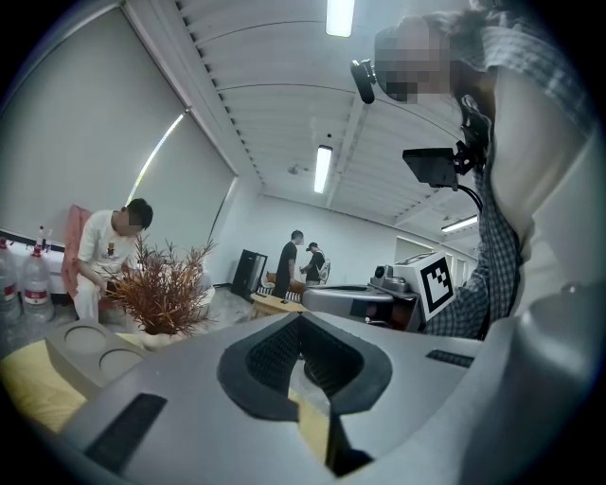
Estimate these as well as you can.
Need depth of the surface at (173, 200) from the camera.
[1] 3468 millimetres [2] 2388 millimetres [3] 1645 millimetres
3
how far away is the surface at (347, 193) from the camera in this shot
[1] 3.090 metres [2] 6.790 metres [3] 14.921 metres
1
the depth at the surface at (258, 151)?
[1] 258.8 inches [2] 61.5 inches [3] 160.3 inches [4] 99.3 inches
4
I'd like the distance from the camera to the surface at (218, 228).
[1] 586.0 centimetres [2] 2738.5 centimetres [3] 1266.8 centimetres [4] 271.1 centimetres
4
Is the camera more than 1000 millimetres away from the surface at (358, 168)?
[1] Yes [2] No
1
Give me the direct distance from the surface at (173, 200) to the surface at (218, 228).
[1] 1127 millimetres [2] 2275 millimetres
1
